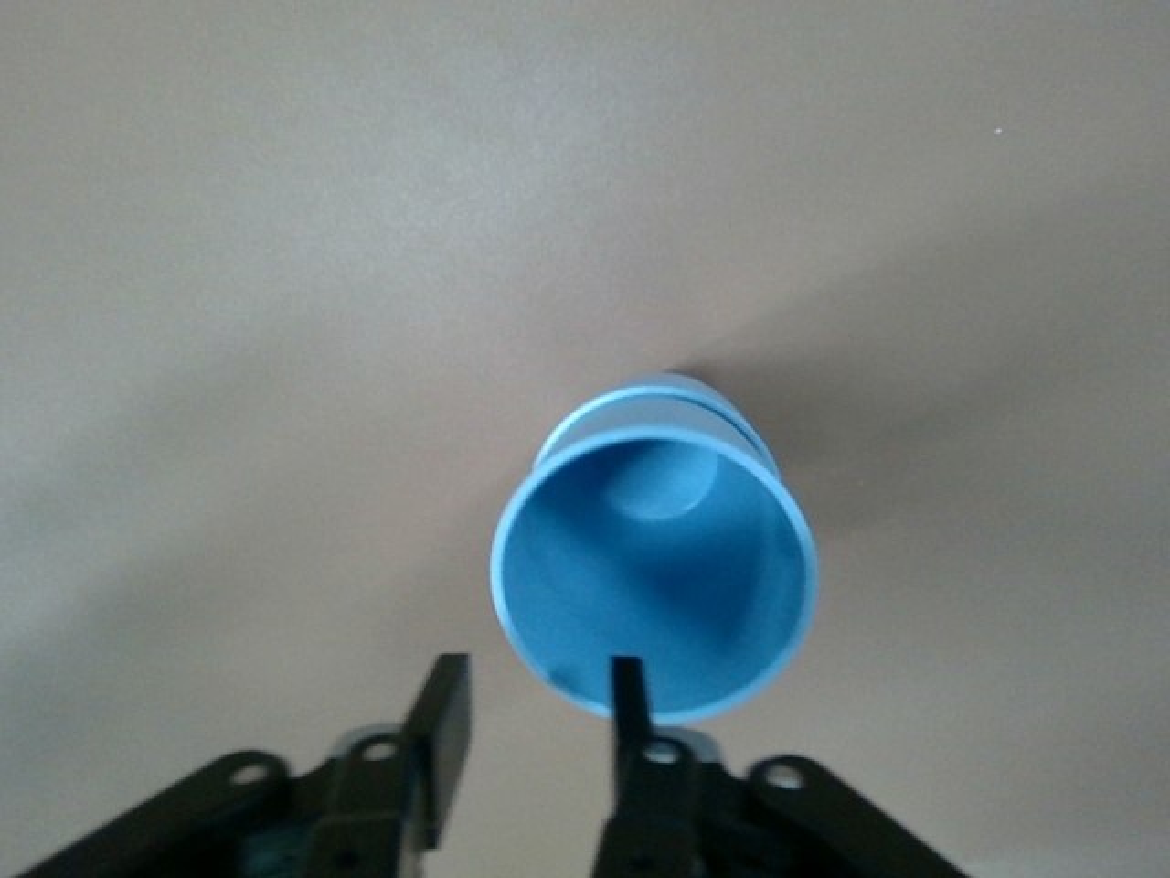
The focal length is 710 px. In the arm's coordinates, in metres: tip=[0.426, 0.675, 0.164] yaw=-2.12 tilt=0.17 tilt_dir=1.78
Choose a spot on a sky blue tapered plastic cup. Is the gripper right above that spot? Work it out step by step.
Sky blue tapered plastic cup: pixel (655, 540)
Going straight down, the gripper lands at: (602, 503)
Error right in the picture ~ 0.024 m
Error up in the picture ~ -0.014 m
Picture right, in the arm's axes = (cos(yaw), sin(yaw)) = (cos(-2.12), sin(-2.12)) = (-0.522, -0.853)
Picture up, in the arm's axes = (-sin(yaw), cos(yaw)) = (0.853, -0.522)
Move = error right * picture right + error up * picture up = 0.024 * (-0.522, -0.853) + (-0.014) * (0.853, -0.522) = (-0.024, -0.013) m
New position = tip + move = (0.426, 0.675) + (-0.024, -0.013) = (0.402, 0.662) m
Length of the move = sqrt((-0.024)**2 + (-0.013)**2) = 0.027 m
Lined up (within 0.02 m)? 0.027 >= 0.02, so no
